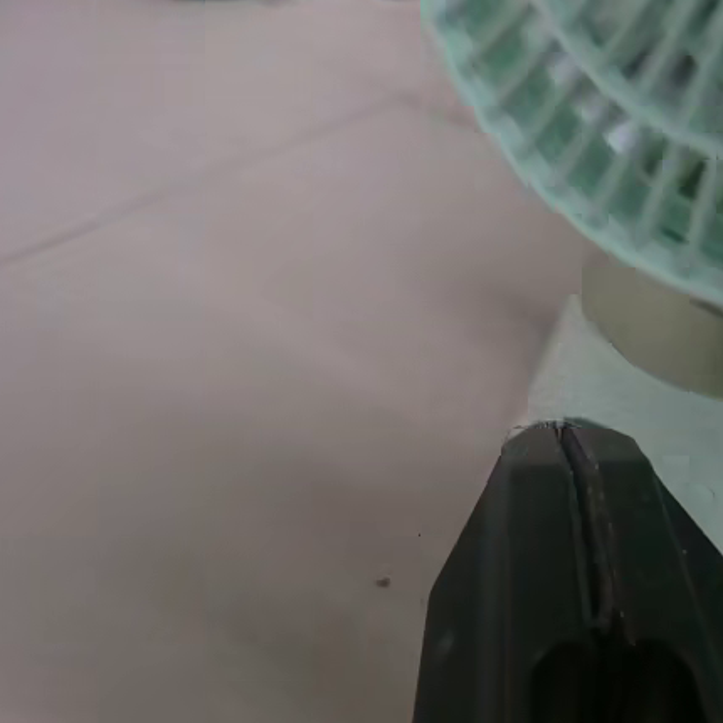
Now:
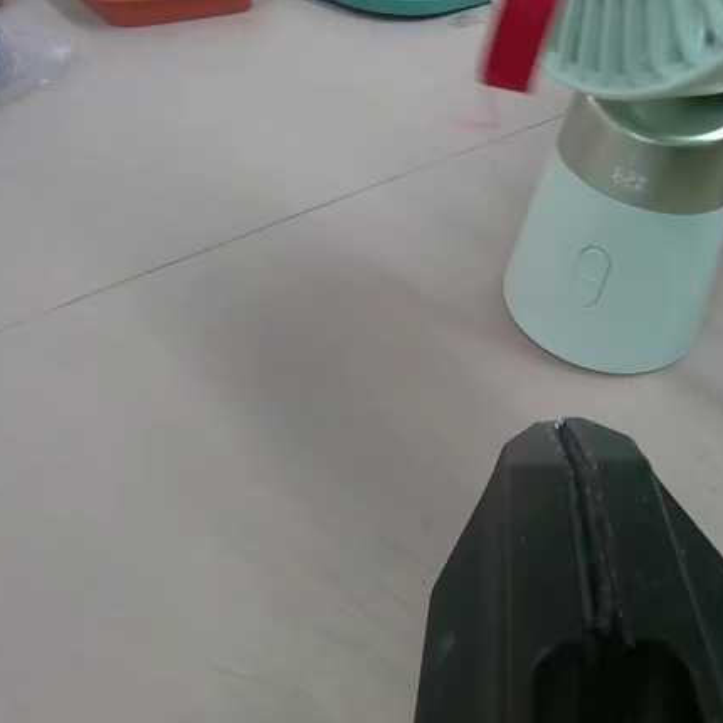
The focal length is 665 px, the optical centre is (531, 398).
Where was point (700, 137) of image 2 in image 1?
moved
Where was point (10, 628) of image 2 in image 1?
out of view
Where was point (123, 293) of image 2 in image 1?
out of view
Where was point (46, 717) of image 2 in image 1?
out of view
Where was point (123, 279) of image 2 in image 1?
out of view
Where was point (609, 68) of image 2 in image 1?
moved
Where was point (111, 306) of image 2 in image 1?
out of view
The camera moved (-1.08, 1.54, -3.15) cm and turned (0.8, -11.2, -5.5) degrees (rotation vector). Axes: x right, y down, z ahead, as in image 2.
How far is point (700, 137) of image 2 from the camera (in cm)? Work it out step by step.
Match in image 1: it moved, so can't triangulate
Depth: about 19.1 cm
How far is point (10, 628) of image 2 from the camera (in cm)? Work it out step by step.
Match in image 1: out of view, so can't triangulate
Depth: about 15.5 cm
